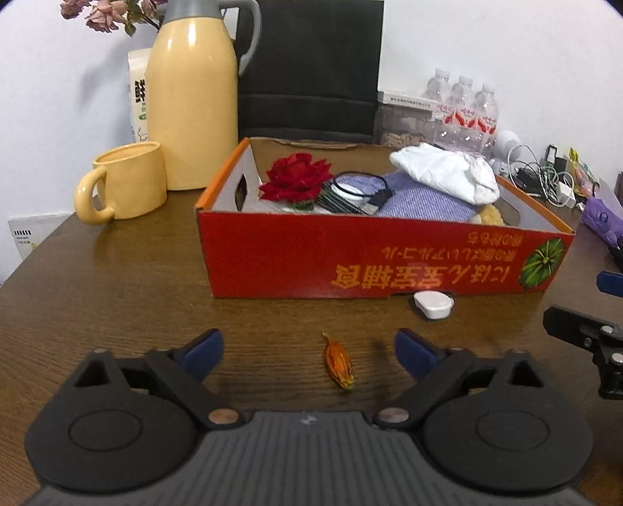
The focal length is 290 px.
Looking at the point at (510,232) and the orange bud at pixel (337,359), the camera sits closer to the orange bud at pixel (337,359).
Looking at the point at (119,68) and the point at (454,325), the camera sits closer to the point at (454,325).
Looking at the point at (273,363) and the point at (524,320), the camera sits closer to the point at (273,363).
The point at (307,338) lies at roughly 7.1 inches from the camera.
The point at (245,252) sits 7.1 inches from the camera.
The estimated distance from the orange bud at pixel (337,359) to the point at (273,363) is 1.5 inches.
